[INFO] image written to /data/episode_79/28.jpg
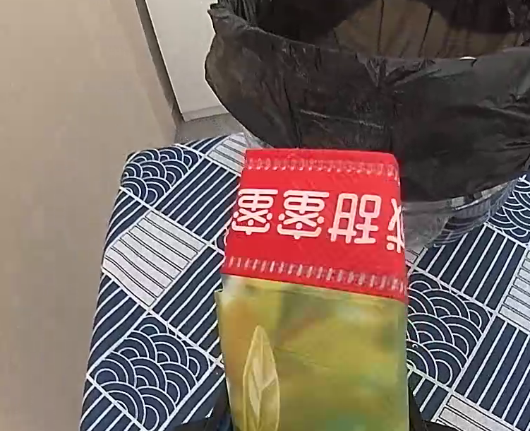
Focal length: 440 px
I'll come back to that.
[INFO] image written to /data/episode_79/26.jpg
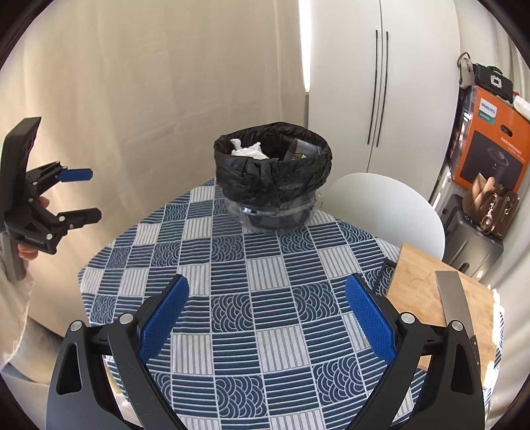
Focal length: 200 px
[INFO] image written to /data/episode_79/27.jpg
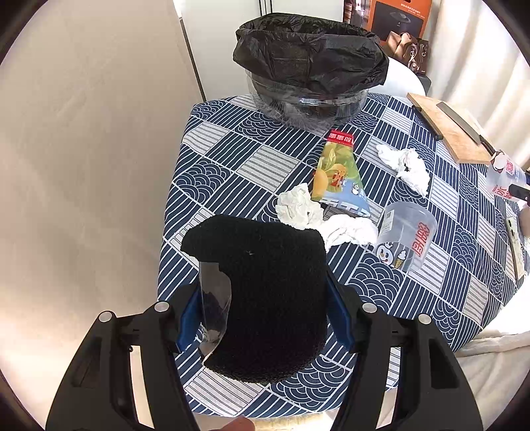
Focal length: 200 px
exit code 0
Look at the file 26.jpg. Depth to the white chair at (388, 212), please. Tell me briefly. I'd say 50.8 centimetres.
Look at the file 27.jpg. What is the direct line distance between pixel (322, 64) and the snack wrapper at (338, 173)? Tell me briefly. Roughly 14.7 centimetres.
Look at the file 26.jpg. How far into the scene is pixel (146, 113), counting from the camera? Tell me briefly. Close to 54.4 centimetres.
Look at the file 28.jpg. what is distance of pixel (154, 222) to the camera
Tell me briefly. It's 39.2 centimetres away.
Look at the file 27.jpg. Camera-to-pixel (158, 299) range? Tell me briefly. Approximately 23.4 centimetres.
